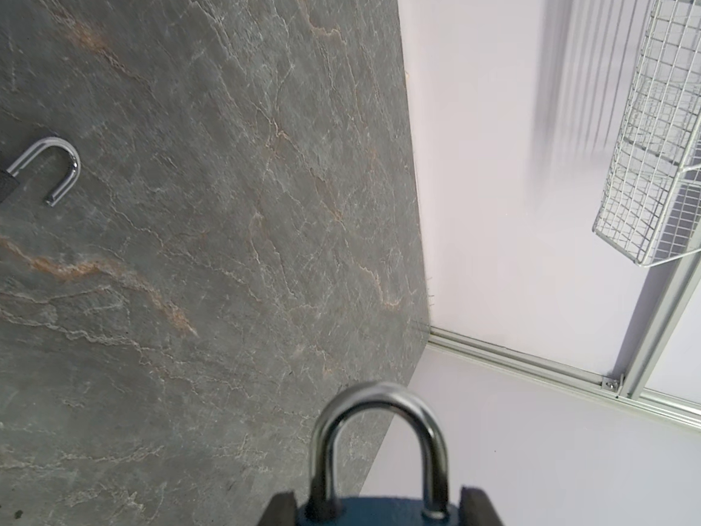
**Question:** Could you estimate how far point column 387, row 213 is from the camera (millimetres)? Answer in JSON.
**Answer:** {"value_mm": 573}

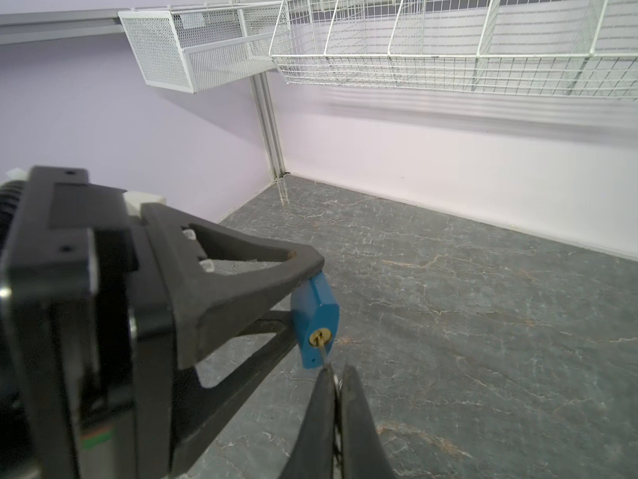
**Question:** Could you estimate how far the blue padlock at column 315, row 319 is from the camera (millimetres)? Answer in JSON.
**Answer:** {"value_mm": 121}

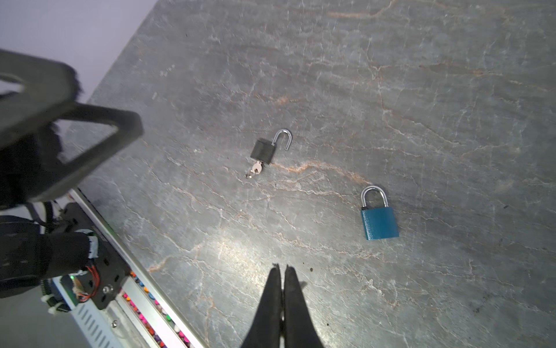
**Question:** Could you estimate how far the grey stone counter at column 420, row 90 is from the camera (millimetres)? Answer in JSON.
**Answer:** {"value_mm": 278}

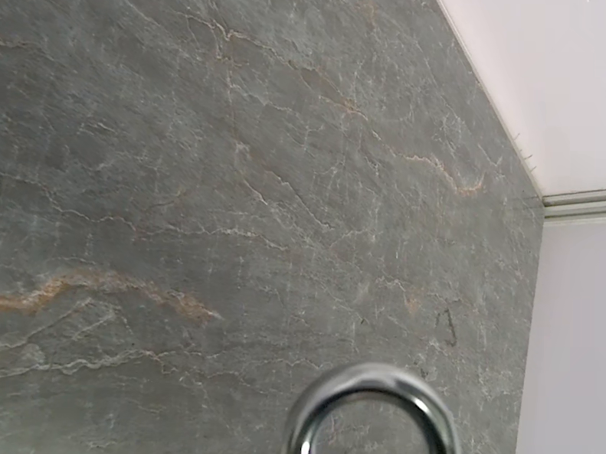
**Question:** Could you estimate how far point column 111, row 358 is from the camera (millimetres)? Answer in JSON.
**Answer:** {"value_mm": 274}

